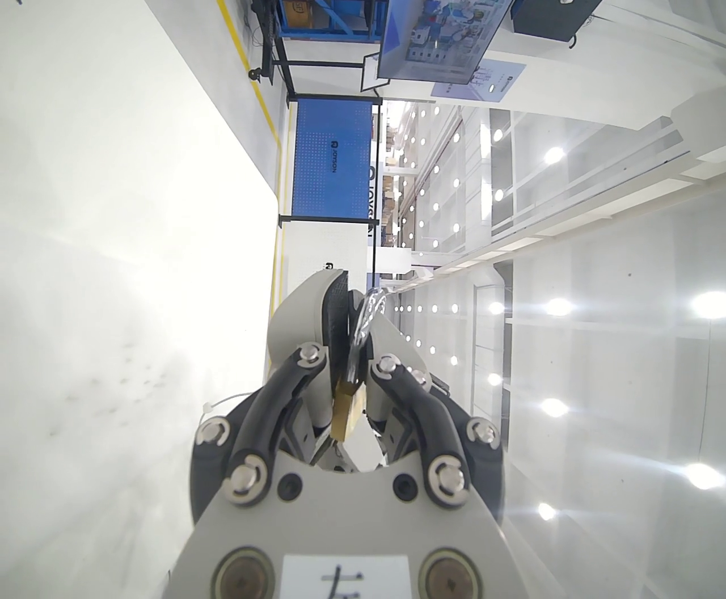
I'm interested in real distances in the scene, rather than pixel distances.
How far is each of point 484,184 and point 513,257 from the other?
197.3cm

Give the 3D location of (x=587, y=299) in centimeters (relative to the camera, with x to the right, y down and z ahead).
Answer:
(485.4, -2.4, 537.0)

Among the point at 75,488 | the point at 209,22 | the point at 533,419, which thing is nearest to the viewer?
the point at 75,488

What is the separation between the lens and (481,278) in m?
7.360

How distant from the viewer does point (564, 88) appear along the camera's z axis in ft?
8.945

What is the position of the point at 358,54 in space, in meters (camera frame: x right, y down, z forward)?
(0.054, -2.470, 2.595)

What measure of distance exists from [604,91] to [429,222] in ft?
18.802

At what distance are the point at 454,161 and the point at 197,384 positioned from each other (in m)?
8.664

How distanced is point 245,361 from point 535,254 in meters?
7.534

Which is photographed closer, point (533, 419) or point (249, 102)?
point (249, 102)

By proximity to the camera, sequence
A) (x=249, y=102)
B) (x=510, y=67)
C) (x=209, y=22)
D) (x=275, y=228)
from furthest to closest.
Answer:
(x=510, y=67) > (x=249, y=102) > (x=209, y=22) > (x=275, y=228)

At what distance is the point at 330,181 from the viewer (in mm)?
3286

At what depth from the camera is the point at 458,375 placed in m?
7.931

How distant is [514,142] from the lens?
607.6 cm

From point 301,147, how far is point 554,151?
5.317 metres

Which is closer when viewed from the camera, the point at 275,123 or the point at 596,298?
the point at 275,123

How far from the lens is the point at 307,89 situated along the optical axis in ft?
10.228

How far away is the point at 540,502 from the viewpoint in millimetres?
5851

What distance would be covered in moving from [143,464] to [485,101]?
13.988 feet

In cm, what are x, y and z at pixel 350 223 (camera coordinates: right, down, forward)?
(-2.9, -94.0, 332.2)

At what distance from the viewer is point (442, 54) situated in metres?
2.068

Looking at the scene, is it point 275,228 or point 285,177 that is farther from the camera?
point 285,177

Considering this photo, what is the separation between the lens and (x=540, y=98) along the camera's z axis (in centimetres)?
295.2
